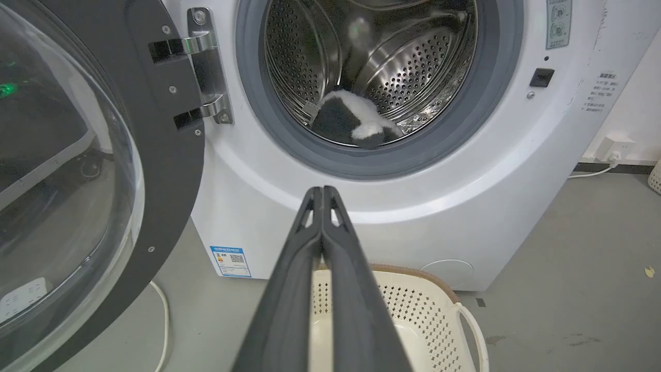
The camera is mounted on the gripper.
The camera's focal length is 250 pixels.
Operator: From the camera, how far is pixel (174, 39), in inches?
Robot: roughly 10.8 in
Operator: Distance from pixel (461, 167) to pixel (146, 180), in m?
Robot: roughly 0.434 m
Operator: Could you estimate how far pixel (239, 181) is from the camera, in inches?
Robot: roughly 16.8 in
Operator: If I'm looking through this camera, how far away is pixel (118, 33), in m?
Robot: roughly 0.226 m
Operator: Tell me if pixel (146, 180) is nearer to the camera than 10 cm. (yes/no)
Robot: no
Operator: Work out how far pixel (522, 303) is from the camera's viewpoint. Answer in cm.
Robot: roughly 58.8 cm
